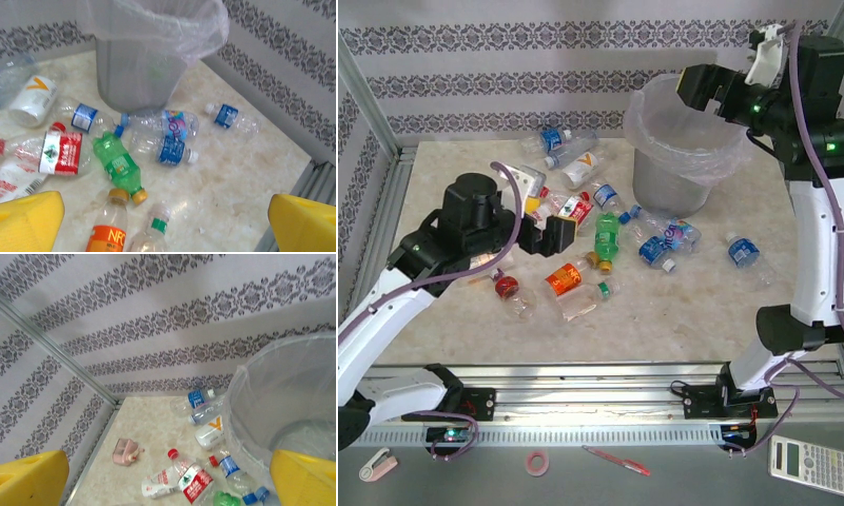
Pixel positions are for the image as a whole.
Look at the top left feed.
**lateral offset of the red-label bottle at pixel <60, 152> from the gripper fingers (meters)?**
Best guess: 0.196 meters to the left.

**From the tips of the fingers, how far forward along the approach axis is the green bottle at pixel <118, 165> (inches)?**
It's 10.1 inches.

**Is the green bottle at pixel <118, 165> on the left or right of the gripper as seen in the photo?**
The green bottle at pixel <118, 165>? left.

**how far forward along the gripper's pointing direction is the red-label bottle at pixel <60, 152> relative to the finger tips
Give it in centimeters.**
Around 25.3 centimeters to go.

